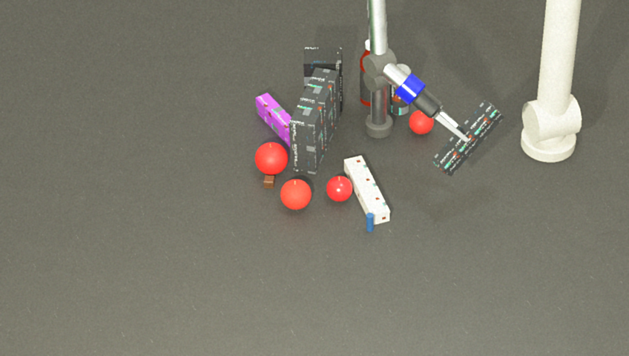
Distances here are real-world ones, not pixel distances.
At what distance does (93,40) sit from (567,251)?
147.7cm

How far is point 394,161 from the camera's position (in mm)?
2872

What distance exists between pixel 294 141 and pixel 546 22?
65.5cm

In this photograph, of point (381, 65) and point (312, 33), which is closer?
point (381, 65)

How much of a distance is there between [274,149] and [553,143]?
0.69 metres

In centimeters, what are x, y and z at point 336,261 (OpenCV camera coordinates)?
(5.0, 19.1, 263.8)

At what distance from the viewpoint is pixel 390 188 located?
2805 mm

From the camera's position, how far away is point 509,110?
299.8 centimetres

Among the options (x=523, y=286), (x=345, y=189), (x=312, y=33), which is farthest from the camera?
(x=312, y=33)

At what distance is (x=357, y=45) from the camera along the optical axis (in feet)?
10.55

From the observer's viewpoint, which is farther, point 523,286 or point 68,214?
point 68,214

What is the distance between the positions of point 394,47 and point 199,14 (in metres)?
0.59

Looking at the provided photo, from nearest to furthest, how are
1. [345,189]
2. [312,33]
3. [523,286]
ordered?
[523,286]
[345,189]
[312,33]

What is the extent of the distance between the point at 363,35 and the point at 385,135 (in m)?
0.44

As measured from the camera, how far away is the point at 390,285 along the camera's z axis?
101.57 inches

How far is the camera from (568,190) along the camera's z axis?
2.78 m

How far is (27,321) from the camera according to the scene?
254.1 centimetres

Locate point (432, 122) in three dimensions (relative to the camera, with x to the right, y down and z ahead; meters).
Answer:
(0.300, -0.140, 2.918)

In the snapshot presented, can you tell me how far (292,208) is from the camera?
2.73 metres

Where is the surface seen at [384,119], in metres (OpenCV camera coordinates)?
(0.177, -0.147, 2.913)

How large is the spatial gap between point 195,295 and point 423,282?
511 millimetres

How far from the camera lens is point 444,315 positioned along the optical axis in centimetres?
251.4

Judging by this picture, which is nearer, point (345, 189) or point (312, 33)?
point (345, 189)
